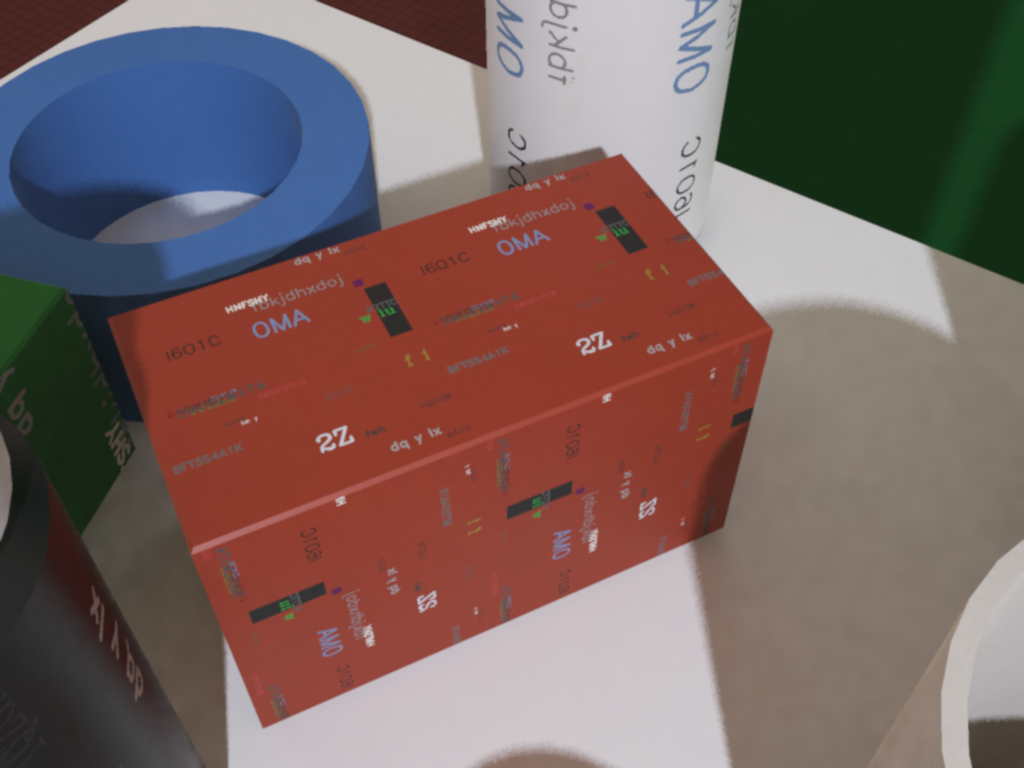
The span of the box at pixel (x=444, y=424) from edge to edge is 117 millimetres.
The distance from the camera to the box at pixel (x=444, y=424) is 210 millimetres.
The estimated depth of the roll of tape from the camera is 347 millimetres.
